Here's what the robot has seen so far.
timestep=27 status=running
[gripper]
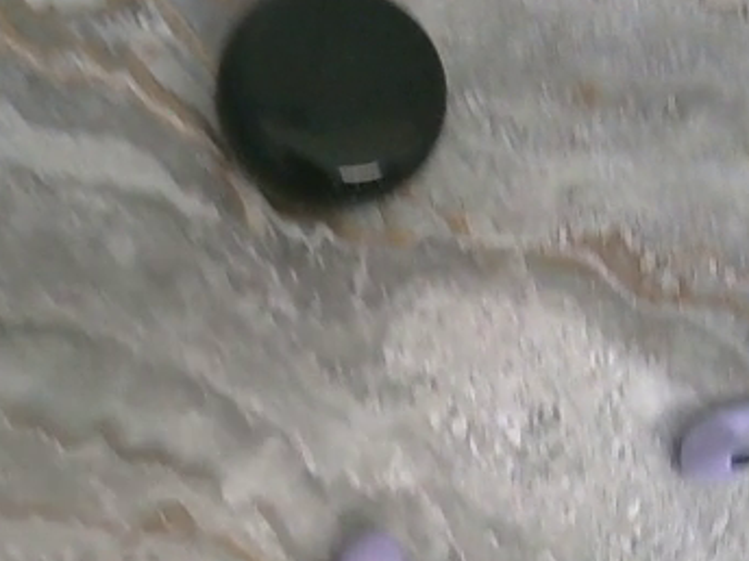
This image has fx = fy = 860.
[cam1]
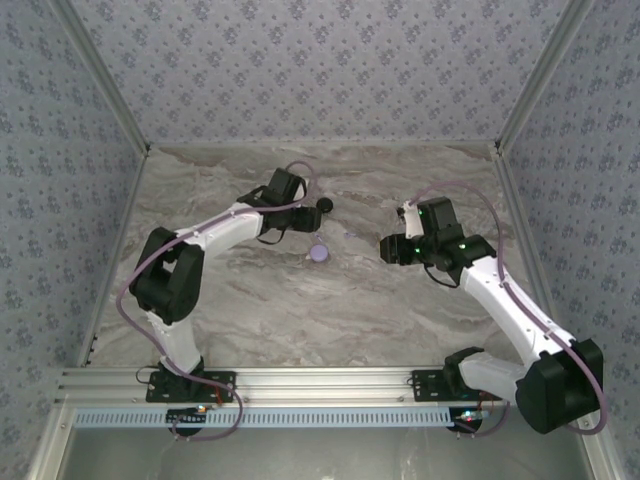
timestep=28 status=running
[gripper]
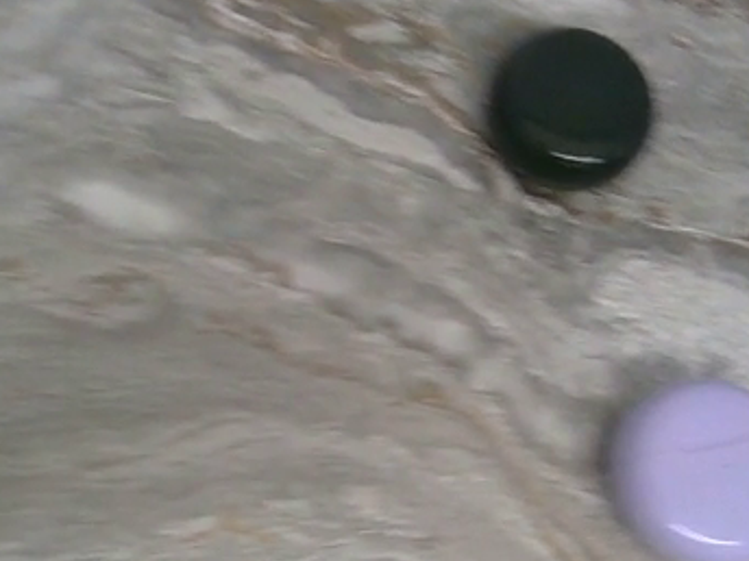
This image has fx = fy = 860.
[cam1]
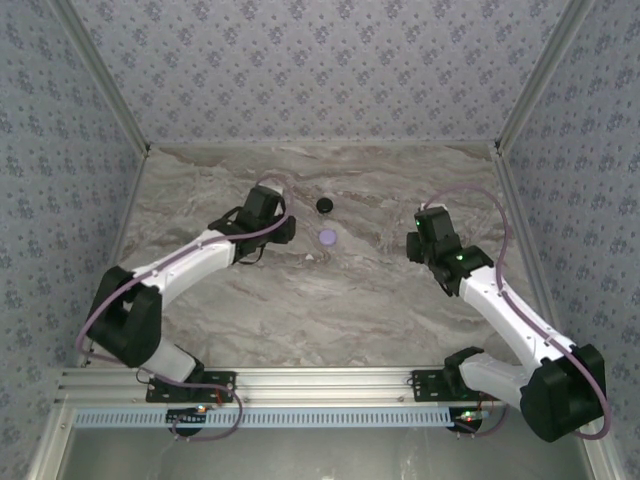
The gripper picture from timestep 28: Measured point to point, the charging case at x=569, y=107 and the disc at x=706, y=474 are 10.6 centimeters apart.
